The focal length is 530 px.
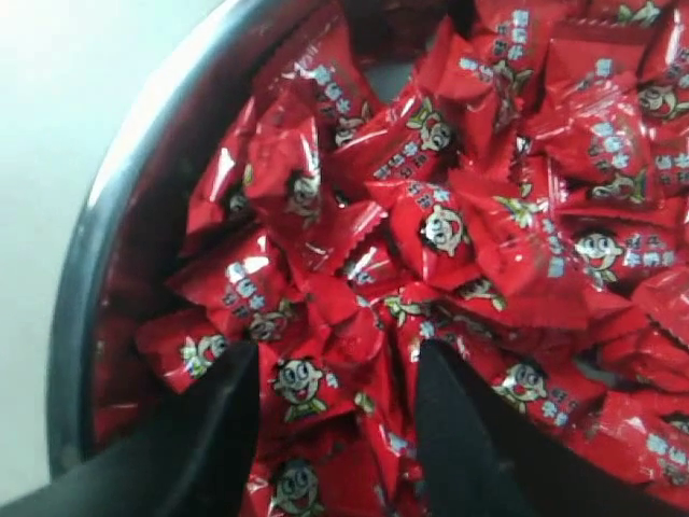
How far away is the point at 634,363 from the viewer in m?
0.141

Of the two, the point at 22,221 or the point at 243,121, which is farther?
the point at 22,221

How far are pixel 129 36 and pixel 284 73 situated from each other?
56 millimetres

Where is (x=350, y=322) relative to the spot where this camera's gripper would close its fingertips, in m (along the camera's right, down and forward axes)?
(0.002, -0.012, 0.002)

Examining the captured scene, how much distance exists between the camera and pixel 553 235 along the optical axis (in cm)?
12.1

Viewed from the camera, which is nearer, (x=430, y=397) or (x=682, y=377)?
(x=430, y=397)

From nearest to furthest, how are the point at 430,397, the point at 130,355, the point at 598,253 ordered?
the point at 430,397, the point at 130,355, the point at 598,253

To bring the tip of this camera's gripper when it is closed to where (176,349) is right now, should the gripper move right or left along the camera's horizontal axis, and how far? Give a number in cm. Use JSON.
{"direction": "left", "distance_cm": 4.0}

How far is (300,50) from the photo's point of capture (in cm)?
13.6

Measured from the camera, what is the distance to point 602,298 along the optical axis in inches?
5.38

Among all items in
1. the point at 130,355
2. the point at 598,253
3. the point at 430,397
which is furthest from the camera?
the point at 598,253

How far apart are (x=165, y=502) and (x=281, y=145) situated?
81 millimetres

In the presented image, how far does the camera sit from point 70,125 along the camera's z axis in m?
0.154

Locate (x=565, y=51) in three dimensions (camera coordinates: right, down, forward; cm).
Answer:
(5.9, -4.9, 14.3)

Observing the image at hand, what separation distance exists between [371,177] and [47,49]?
0.102 m

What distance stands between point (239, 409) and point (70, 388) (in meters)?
0.041

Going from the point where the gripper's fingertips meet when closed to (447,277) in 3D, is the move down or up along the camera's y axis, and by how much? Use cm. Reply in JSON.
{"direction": "up", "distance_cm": 2.2}

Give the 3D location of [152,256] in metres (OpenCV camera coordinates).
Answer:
(-0.046, 0.005, 0.129)

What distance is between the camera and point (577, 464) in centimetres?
7.1

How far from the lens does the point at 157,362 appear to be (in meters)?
0.130

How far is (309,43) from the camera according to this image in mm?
137

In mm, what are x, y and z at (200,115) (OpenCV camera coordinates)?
(-34, -29, 128)

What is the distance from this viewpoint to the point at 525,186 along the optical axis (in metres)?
0.151

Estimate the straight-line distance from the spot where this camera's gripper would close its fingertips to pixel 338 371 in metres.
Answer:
0.004

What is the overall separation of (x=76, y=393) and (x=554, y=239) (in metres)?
0.109

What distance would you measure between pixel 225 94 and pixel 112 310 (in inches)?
2.28

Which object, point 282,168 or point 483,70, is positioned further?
point 483,70
